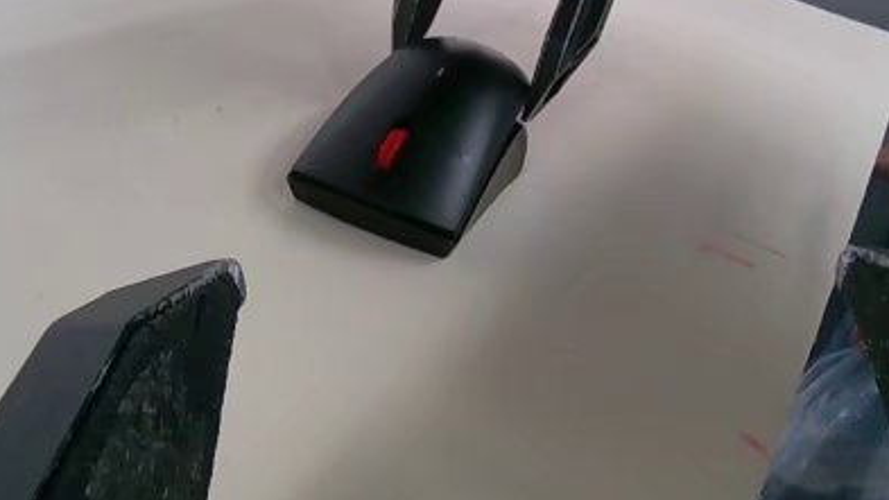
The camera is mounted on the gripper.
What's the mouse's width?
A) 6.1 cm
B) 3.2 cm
A) 6.1 cm
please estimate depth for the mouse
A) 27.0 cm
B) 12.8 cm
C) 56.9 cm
A) 27.0 cm
